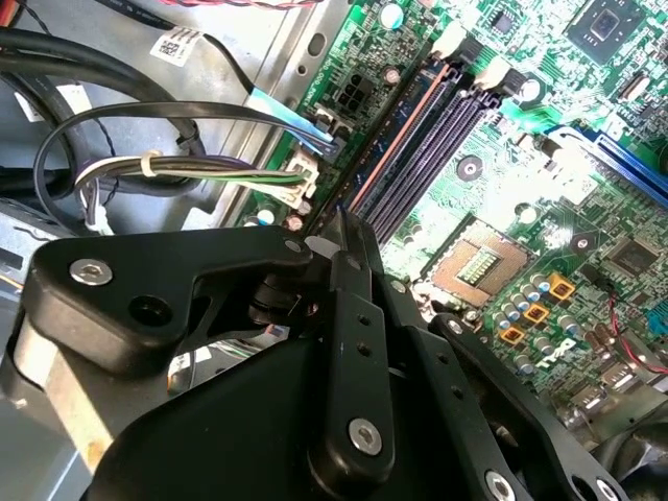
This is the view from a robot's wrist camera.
From the ram @ <405, 127>, how far is the white slot clips @ <452, 43>?
A) 0.017 metres B) 0.004 metres C) 0.008 metres D) 0.036 metres
D
Find which of the white slot clips @ <452, 43> and point <328, 180> lies farther from the camera.
A) the white slot clips @ <452, 43> B) point <328, 180>
B
Which of point <142, 219> and the ram @ <405, 127> is the camera farther from?
A) point <142, 219> B) the ram @ <405, 127>
A
So how far away from us is point <283, 159> in this picture?
A) 0.041 metres B) 0.087 metres C) 0.395 metres D) 0.185 metres
D
